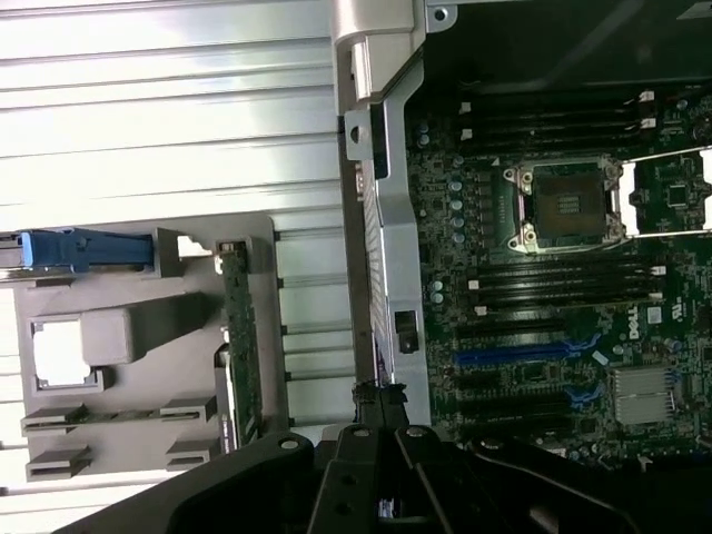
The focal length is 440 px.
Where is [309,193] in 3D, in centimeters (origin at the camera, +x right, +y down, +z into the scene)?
(-3.7, -6.6, 36.4)

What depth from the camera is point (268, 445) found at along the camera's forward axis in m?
0.101

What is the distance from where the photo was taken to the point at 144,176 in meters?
0.364

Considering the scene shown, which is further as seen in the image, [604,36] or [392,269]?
[604,36]

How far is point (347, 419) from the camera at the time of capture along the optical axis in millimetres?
369

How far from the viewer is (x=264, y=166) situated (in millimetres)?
364

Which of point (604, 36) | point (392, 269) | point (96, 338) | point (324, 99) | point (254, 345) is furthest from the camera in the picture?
point (324, 99)

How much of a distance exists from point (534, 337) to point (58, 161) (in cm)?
42.0

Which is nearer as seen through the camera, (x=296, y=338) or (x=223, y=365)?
(x=223, y=365)

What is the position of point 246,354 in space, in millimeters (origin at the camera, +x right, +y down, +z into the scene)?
(-76, 58, 308)

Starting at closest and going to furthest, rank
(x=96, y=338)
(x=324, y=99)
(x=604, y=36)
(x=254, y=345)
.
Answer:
(x=96, y=338) < (x=604, y=36) < (x=254, y=345) < (x=324, y=99)

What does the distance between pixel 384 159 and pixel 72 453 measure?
34.6 centimetres

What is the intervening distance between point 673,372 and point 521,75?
10.55 inches

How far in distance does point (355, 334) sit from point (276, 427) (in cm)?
10.1

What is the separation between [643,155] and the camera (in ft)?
1.147

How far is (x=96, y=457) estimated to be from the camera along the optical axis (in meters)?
0.363

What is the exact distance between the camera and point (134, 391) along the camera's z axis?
14.22 inches

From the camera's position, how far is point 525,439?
1.160 ft

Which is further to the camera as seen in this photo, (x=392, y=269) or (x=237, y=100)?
(x=237, y=100)

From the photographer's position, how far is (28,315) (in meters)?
0.359

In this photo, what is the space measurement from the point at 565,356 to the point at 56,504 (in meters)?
0.445

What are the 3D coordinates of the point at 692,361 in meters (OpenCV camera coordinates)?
(0.278, 0.073, 0.356)

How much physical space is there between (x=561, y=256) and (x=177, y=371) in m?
0.327
